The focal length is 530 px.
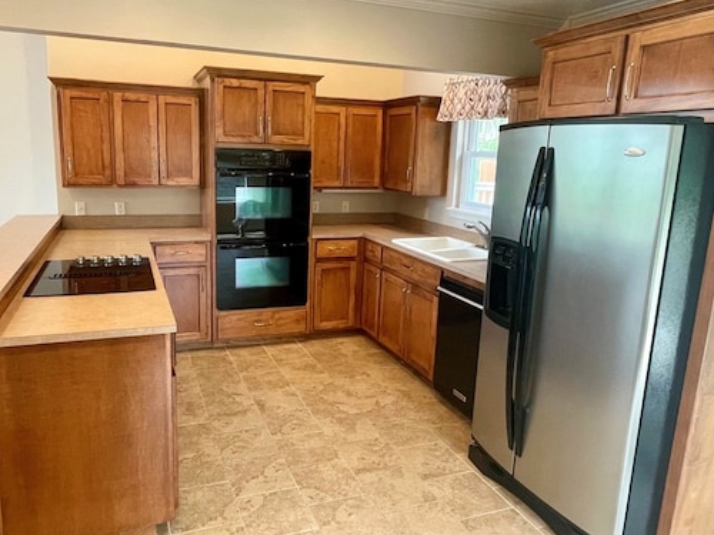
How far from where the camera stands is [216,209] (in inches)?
156

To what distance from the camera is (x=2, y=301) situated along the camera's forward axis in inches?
76.8

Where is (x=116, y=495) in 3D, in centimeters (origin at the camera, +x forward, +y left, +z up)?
(205, 95, -90)

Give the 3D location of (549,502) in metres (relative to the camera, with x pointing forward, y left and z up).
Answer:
(2.34, -0.82, -1.01)

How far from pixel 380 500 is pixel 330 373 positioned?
4.82 ft

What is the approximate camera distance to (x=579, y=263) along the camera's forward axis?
2.10 meters

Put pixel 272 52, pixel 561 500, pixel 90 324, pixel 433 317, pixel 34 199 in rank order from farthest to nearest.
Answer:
1. pixel 34 199
2. pixel 433 317
3. pixel 272 52
4. pixel 561 500
5. pixel 90 324

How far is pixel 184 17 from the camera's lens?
250 centimetres

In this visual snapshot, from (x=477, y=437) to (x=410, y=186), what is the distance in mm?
2312

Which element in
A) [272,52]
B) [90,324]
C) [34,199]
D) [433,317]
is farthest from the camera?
[34,199]

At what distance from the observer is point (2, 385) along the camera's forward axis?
1.81m

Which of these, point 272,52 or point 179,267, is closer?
point 272,52

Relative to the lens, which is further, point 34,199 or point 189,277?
point 34,199

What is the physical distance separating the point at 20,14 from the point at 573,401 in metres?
2.87

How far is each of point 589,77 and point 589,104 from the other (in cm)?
12

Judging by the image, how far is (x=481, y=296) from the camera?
300 cm

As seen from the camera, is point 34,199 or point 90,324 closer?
point 90,324

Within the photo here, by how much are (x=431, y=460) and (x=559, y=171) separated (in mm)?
1624

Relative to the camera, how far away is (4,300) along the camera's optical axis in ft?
6.59

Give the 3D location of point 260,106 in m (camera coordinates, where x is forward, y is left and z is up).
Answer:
(3.92, 0.73, 1.22)

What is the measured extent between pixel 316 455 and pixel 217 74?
2.69 meters

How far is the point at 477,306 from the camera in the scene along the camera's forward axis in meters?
3.04

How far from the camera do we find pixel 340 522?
2.33m
